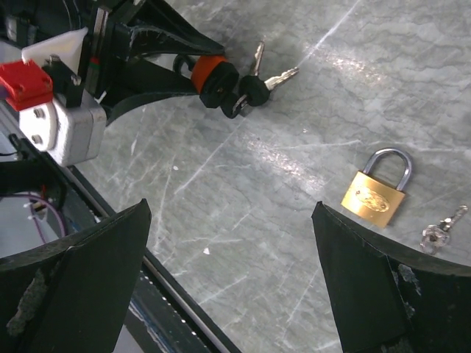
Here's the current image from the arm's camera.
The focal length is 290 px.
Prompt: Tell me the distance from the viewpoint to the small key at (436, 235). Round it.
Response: 0.20 metres

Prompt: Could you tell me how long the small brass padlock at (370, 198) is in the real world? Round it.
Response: 0.06 metres

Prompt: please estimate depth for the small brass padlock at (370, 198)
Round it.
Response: 0.22 metres

